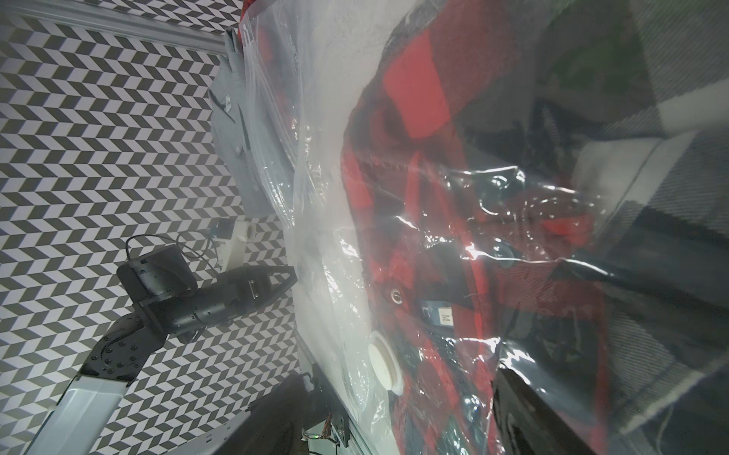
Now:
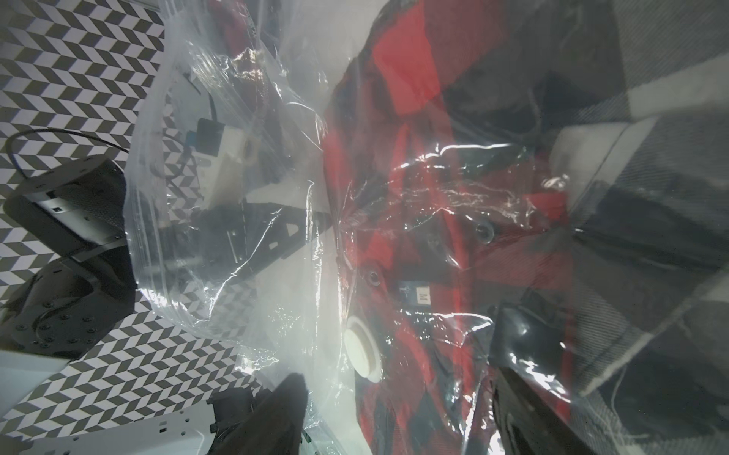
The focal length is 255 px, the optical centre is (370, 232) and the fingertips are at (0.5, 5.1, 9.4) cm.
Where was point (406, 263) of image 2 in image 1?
[427, 284]
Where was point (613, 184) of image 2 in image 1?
[646, 205]
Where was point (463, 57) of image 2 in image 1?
[475, 78]
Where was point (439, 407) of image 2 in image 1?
[464, 425]
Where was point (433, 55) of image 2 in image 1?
[444, 79]
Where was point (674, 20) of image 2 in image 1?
[708, 26]
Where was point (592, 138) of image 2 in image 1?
[620, 155]
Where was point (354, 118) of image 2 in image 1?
[369, 144]
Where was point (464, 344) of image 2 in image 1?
[487, 368]
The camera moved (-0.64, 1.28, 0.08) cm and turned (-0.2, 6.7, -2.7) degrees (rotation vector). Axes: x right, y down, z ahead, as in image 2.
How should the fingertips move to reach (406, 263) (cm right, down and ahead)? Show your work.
Same point in image 1: (427, 284)
Lens distortion: small, but non-square pixels can throw off triangulation
Estimated depth: about 16.8 cm
Right of the camera = (x - centre x) * depth / focal length = (406 - 370) * 16.8 / 255 = 2.4 cm
Down from the camera = (y - centre y) * depth / focal length = (263 - 232) * 16.8 / 255 = 2.0 cm
Offset = (right, down, depth) - fingertips = (2.4, 2.0, 16.8) - (0.5, 5.1, 9.4) = (1.9, -3.1, 7.4) cm
Between the fingers? no
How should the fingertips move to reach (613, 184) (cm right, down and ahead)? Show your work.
Same point in image 1: (646, 205)
Lens distortion: small
Without the rotation = (646, 205) rotated by (0.2, -6.7, 2.7) degrees = (589, 218)
Parallax in y = 218 - 184 = 34 px
Pixels from centre = 218 - 232 = -14 px
Depth = (focal length * move down - pixels from centre * move ahead) / parallax = (255 * 1.28 - (-14) * 0.08) / 34 = (326.4 - (-1.12)) / 34 = 327.52 / 34 = 9.6 cm
Right of the camera = (x - centre x) * depth / focal length = (613 - 370) * 9.6 / 255 = 9.1 cm
Down from the camera = (y - centre y) * depth / focal length = (184 - 232) * 9.6 / 255 = -1.8 cm
Offset = (right, down, depth) - fingertips = (9.1, -1.8, 9.6) - (0.5, 5.1, 9.4) = (8.6, -6.9, 0.2) cm
Between the fingers? no
